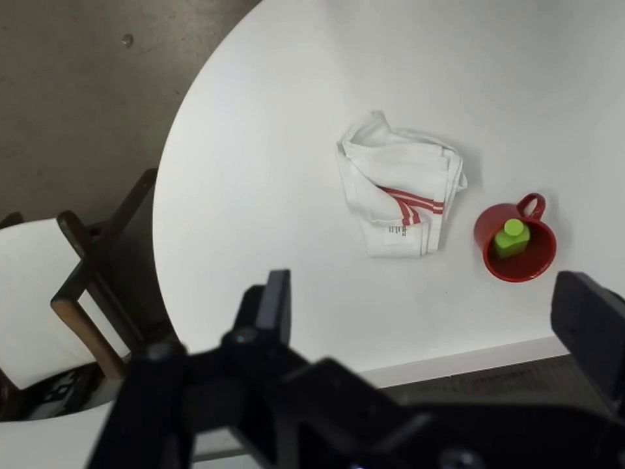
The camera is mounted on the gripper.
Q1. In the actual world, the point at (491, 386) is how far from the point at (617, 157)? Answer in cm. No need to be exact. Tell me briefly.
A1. The straight-line distance between the point at (491, 386) and the point at (617, 157) is 39cm.

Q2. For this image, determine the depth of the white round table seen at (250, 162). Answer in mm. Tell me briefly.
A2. The white round table seen at (250, 162) sits 712mm from the camera.

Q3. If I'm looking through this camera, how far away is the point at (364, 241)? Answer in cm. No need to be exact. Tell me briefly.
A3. The range from the camera to the point at (364, 241) is 71cm.

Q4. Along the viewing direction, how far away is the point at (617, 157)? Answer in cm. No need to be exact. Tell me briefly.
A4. The point at (617, 157) appears at a camera distance of 61cm.

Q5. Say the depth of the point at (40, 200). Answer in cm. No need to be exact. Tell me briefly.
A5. The camera sees the point at (40, 200) at a depth of 165cm.

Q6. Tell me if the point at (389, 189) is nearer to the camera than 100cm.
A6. yep

